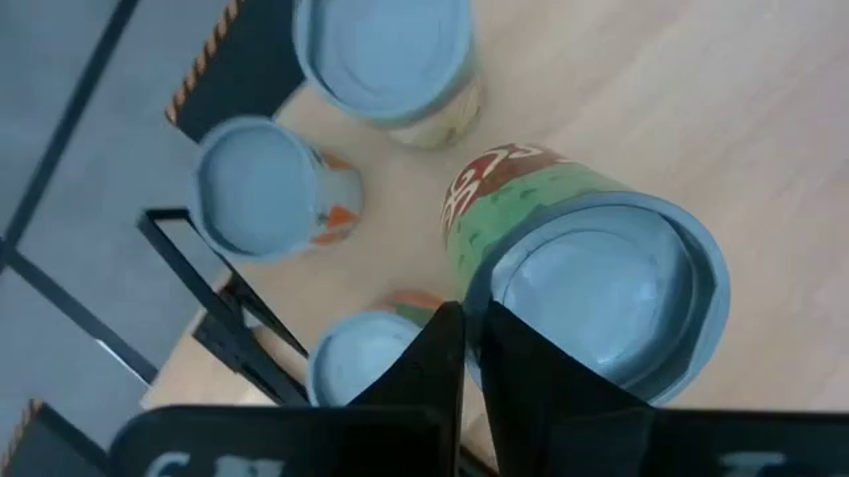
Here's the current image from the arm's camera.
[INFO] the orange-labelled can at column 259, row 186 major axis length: 8.2 centimetres
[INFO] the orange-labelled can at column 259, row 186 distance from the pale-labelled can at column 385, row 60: 8.8 centimetres
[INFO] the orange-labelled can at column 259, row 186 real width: 5.7 centimetres
